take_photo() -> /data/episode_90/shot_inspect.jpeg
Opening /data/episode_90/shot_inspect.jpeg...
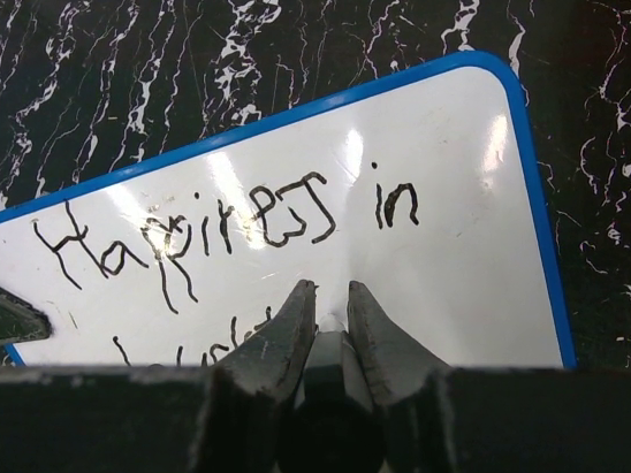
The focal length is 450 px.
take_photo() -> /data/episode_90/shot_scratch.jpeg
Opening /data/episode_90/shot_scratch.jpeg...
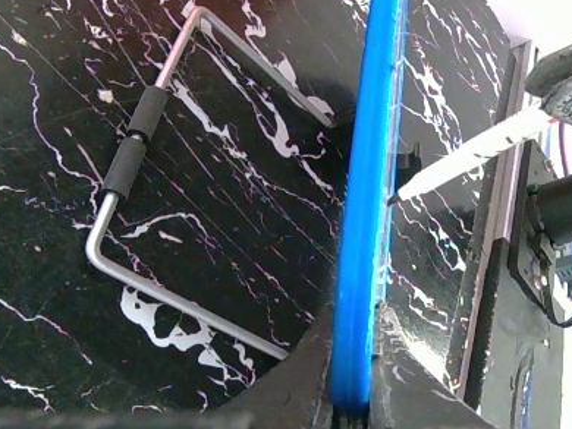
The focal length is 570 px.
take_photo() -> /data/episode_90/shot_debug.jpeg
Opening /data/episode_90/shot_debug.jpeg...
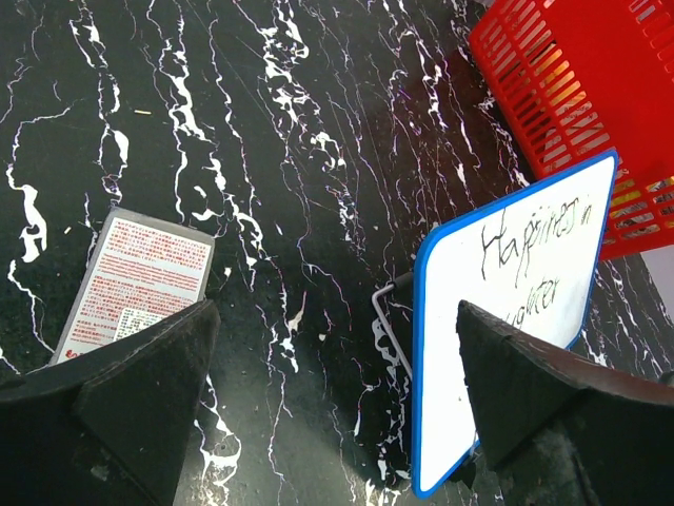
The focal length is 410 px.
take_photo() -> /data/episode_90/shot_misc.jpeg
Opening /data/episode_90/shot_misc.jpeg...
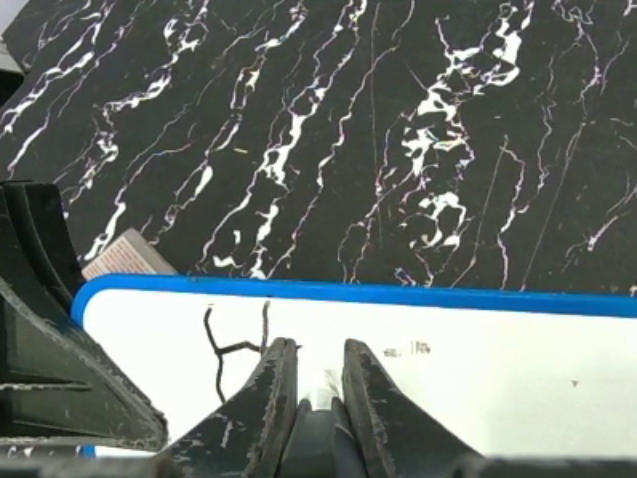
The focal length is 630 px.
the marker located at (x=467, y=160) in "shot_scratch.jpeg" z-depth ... 21.7 centimeters
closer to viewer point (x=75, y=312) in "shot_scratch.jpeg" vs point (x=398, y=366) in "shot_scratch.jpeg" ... Point (x=398, y=366) in "shot_scratch.jpeg"
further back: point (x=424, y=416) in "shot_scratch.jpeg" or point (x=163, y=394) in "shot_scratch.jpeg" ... Point (x=163, y=394) in "shot_scratch.jpeg"
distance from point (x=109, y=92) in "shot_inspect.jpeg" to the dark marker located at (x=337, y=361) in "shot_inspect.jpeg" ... 50.0 centimeters
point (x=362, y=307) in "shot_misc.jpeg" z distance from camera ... 20.3 centimeters
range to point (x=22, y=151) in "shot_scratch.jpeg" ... 22.3 centimeters
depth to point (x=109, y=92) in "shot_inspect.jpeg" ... 49.4 centimeters
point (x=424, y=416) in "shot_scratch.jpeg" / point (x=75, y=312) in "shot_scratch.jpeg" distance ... 16.7 centimeters
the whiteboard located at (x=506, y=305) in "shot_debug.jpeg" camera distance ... 29.7 centimeters
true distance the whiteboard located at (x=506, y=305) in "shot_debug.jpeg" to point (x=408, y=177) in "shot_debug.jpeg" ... 20.0 centimeters
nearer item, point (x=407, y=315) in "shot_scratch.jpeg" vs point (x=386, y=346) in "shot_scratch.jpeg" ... Point (x=386, y=346) in "shot_scratch.jpeg"
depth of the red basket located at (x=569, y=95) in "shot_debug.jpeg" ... 51.4 centimeters
